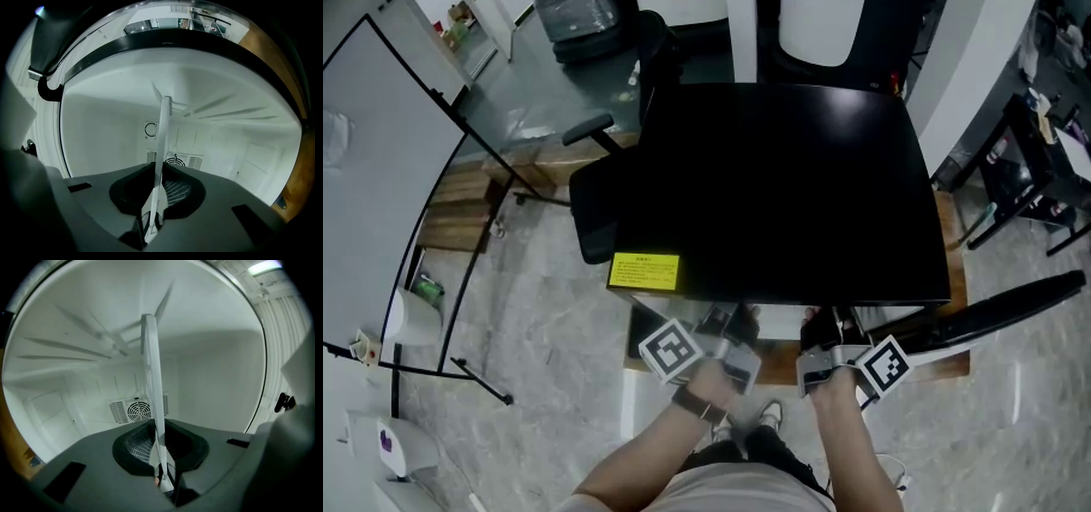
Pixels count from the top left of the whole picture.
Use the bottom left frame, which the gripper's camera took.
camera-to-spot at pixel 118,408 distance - 0.202 meters
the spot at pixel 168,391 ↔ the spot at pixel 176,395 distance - 0.030 meters
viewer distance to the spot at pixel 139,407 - 0.207 meters
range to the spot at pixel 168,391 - 0.235 meters
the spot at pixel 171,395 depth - 0.238 meters
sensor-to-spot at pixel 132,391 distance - 0.197 meters
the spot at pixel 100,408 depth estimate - 0.202 meters
